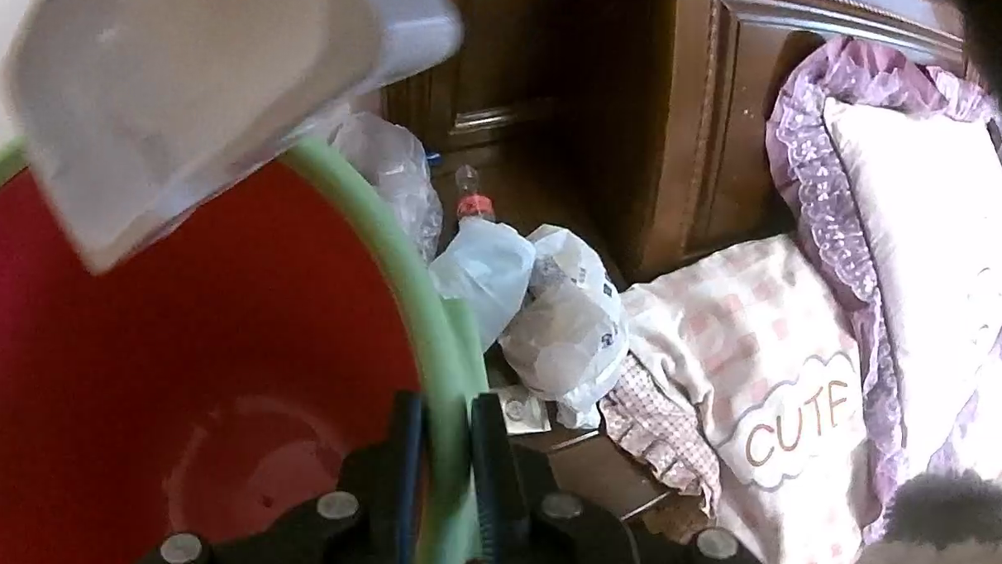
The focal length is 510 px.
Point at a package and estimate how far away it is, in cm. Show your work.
Position in the image: (564, 344)
Opposite edges: (516, 314), (628, 345)
Apparent span = √((628 − 516)² + (345 − 314)²) = 116 px
Physical span ≈ 8.0 cm
Depth = focal length × physical span / apparent span = 510 × 8.0 / 116 = 35.2 cm
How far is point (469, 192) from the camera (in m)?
0.453
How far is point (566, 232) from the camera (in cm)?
36.5
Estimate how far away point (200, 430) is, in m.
0.233
